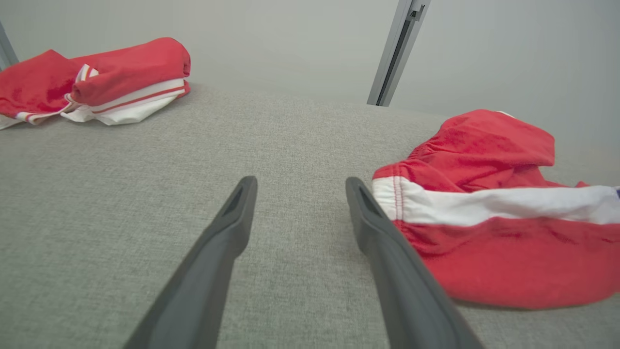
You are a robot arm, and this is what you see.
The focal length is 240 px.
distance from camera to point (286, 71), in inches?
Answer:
Roughly 24.8 inches
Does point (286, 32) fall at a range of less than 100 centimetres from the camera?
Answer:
Yes
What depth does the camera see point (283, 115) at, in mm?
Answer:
Roughly 304 millimetres
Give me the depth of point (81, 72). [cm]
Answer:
Roughly 25.1 centimetres
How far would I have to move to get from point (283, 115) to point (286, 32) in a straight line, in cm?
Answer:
Roughly 37.4 centimetres
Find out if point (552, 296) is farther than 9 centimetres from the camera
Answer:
Yes
